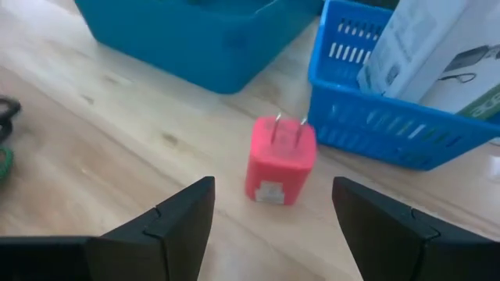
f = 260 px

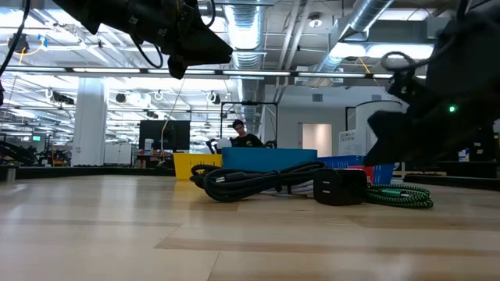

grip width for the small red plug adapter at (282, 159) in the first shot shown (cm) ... 3
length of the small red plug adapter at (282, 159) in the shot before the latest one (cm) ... 5
